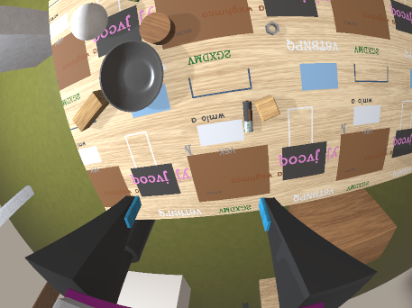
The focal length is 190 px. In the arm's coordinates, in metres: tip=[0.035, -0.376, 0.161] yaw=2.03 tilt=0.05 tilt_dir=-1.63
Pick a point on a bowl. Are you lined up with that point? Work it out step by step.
Bowl: pixel (131, 76)
Going straight down, the gripper lands at: (215, 115)
Offset right in the picture ≈ -0.141 m
Offset up in the picture ≈ 0.074 m
Picture right, in the arm's axes = (cos(yaw), sin(yaw)) = (cos(2.03), sin(2.03)) = (-0.443, 0.896)
Picture up, in the arm's axes = (-sin(yaw), cos(yaw)) = (-0.896, -0.443)
Move = offset right × picture right + offset up × picture up = -0.141 × (-0.443, 0.896) + 0.074 × (-0.896, -0.443) = (-0.004, -0.159) m
Target = tip + move = (0.035, -0.376) + (-0.004, -0.159) = (0.031, -0.535) m
Length of the move = √((-0.004)² + (-0.159)²) = 0.159 m
Lined up (within 0.02 m)? 0.159 ≥ 0.02, so no
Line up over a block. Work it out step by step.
Block: pixel (267, 107)
Going straight down, the gripper lands at: (215, 115)
Offset right in the picture ≈ 0.079 m
Offset up in the picture ≈ 0.021 m
Picture right, in the arm's axes = (cos(yaw), sin(yaw)) = (cos(2.03), sin(2.03)) = (-0.443, 0.896)
Picture up, in the arm's axes = (-sin(yaw), cos(yaw)) = (-0.896, -0.443)
Move = offset right × picture right + offset up × picture up = 0.079 × (-0.443, 0.896) + 0.021 × (-0.896, -0.443) = (-0.054, 0.061) m
Target = tip + move = (0.035, -0.376) + (-0.054, 0.061) = (-0.019, -0.315) m
Length of the move = √((-0.054)² + 0.061²) = 0.081 m
Lined up already (within 0.02 m)? 0.081 ≥ 0.02, so no
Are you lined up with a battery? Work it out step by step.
Battery: pixel (248, 116)
Going straight down, the gripper lands at: (215, 115)
Offset right in the picture ≈ 0.052 m
Offset up in the picture ≈ 0.004 m
Picture right, in the arm's axes = (cos(yaw), sin(yaw)) = (cos(2.03), sin(2.03)) = (-0.443, 0.896)
Picture up, in the arm's axes = (-sin(yaw), cos(yaw)) = (-0.896, -0.443)
Move = offset right × picture right + offset up × picture up = 0.052 × (-0.443, 0.896) + 0.004 × (-0.896, -0.443) = (-0.027, 0.045) m
Target = tip + move = (0.035, -0.376) + (-0.027, 0.045) = (0.008, -0.331) m
Length of the move = √((-0.027)² + 0.045²) = 0.052 m
Lined up (within 0.02 m)? 0.052 ≥ 0.02, so no
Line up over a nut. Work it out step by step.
Nut: pixel (273, 25)
Going straight down, the gripper lands at: (215, 115)
Offset right in the picture ≈ 0.089 m
Offset up in the picture ≈ 0.153 m
Picture right, in the arm's axes = (cos(yaw), sin(yaw)) = (cos(2.03), sin(2.03)) = (-0.443, 0.896)
Picture up, in the arm's axes = (-sin(yaw), cos(yaw)) = (-0.896, -0.443)
Move = offset right × picture right + offset up × picture up = 0.089 × (-0.443, 0.896) + 0.153 × (-0.896, -0.443) = (-0.177, 0.012) m
Target = tip + move = (0.035, -0.376) + (-0.177, 0.012) = (-0.142, -0.364) m
Length of the move = √((-0.177)² + 0.012²) = 0.177 m
Lined up already (within 0.02 m)? 0.177 ≥ 0.02, so no
